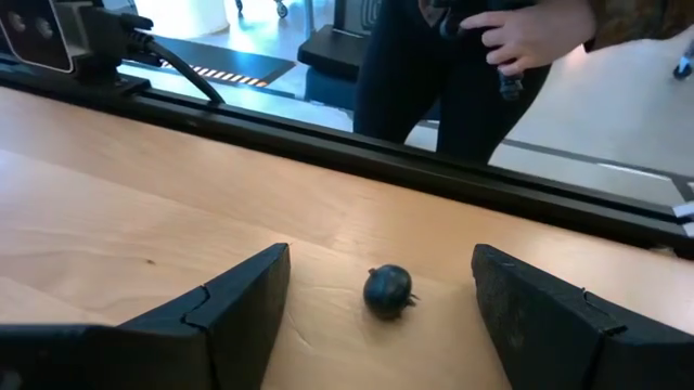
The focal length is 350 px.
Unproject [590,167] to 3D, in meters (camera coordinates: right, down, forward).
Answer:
(1.179, -0.154, 1.707)

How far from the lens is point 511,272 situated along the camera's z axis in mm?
85

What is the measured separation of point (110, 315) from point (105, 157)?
0.092 meters

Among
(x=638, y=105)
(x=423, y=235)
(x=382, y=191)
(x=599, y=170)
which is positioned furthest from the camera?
(x=638, y=105)

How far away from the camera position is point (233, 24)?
294.2 cm

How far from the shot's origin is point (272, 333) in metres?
0.090

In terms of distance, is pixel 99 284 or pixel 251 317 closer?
pixel 251 317

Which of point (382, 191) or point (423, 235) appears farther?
point (382, 191)

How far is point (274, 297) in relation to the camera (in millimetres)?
91

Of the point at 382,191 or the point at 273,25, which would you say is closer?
the point at 382,191

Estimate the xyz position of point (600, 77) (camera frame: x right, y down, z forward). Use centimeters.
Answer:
(191.1, -92.7, 265.4)

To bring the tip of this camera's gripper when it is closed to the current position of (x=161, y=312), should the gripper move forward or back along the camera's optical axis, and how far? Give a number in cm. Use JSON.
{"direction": "back", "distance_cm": 4.5}

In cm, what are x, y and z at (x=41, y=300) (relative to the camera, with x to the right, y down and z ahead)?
(-9.1, 3.0, 10.3)

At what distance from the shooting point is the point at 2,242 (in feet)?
0.387

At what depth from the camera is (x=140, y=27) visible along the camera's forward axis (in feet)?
0.668

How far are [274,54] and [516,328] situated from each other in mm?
2692

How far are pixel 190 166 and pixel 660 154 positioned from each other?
239.2 cm

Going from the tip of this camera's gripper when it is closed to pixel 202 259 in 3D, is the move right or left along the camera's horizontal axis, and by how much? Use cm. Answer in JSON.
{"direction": "left", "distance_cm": 6.1}

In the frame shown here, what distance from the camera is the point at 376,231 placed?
0.139 m

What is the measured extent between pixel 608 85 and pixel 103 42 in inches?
125.83

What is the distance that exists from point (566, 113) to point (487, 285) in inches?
97.06

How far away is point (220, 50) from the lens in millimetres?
2540

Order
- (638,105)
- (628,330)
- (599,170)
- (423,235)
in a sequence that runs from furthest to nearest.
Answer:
(638,105), (599,170), (423,235), (628,330)

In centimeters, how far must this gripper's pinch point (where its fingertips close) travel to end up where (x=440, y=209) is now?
5.5

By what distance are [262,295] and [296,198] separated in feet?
0.237

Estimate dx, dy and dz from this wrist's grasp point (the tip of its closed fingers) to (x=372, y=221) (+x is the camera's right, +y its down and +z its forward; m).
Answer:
(-0.001, -0.010, 0.033)

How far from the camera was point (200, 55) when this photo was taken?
8.000 feet
